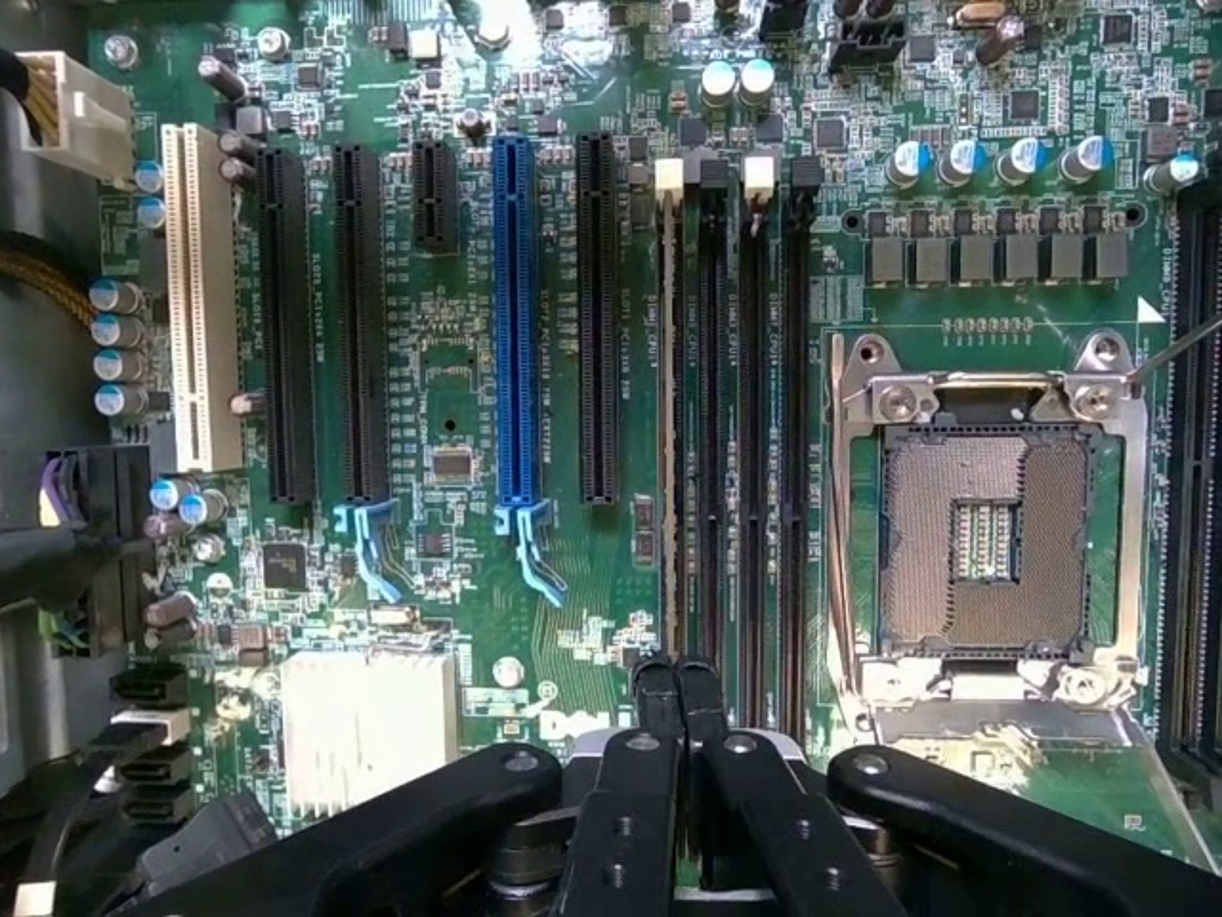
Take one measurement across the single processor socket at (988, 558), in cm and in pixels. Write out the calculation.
Real size ≈ 8.0 cm
Edge pixels: (988, 373), (988, 694)
Apparent size = 694 − 373 = 321 px
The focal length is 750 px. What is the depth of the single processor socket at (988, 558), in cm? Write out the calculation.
Depth = focal length × real size ÷ apparent size = 750 × 8.0 ÷ 321 = 18.7 cm
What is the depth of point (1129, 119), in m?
0.179
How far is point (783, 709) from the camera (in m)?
0.193
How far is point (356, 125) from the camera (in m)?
0.194
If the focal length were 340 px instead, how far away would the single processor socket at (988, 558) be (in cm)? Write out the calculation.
Depth = focal length × real size ÷ apparent size = 340 × 8.0 ÷ 321 = 8.5 cm
